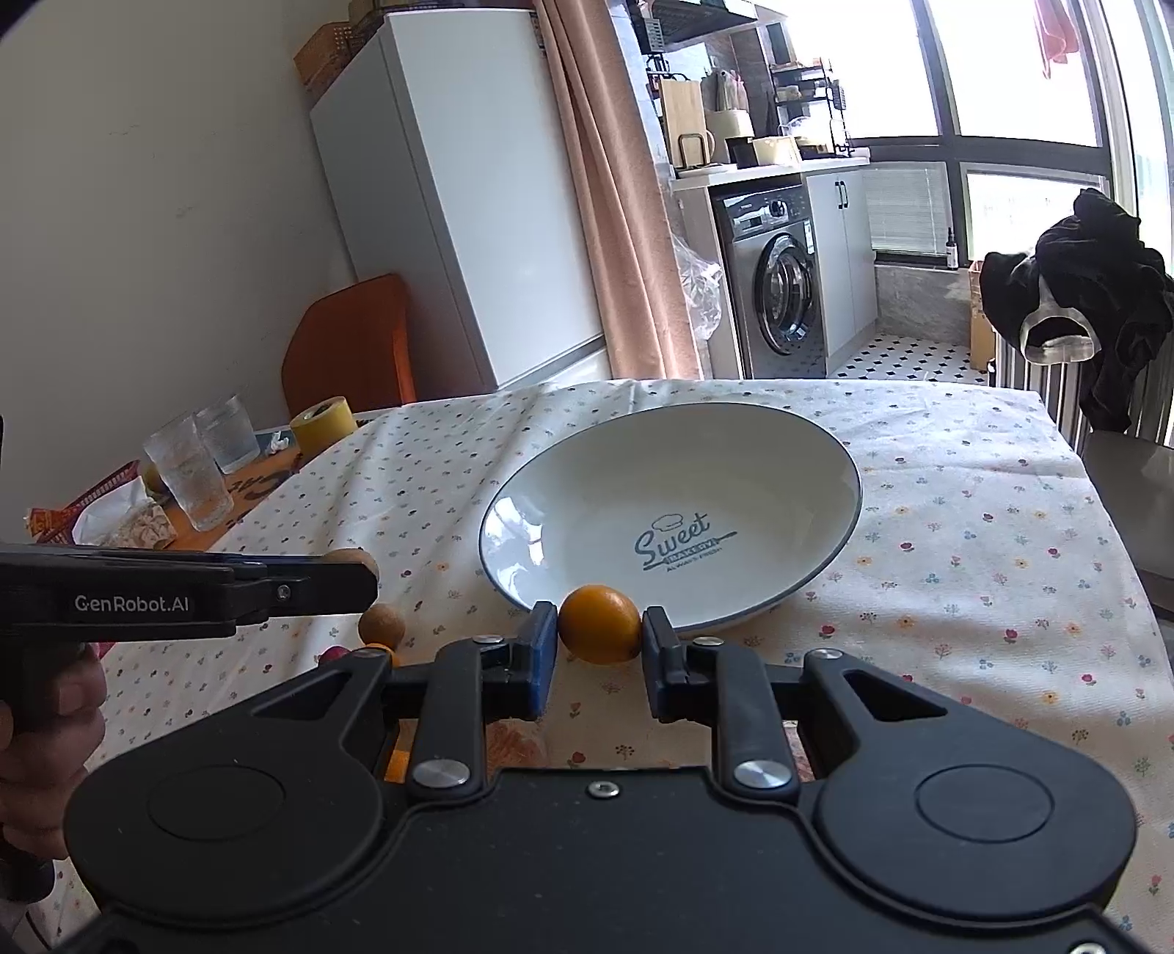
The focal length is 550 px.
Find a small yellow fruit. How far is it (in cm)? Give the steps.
Location: (596, 617)
Edges: (599, 585), (599, 664)
Size in pixels = 664 - 585 = 79 px
Actual size ≈ 2.0 cm
Depth = focal length * actual size / size in pixels = 550 * 2.0 / 79 = 13.9 cm
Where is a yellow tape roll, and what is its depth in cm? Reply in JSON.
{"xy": [328, 422], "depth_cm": 59.3}
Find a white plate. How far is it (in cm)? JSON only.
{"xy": [706, 511], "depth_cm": 32.4}
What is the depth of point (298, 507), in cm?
48.1
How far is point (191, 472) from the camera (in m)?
0.489
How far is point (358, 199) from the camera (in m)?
1.129
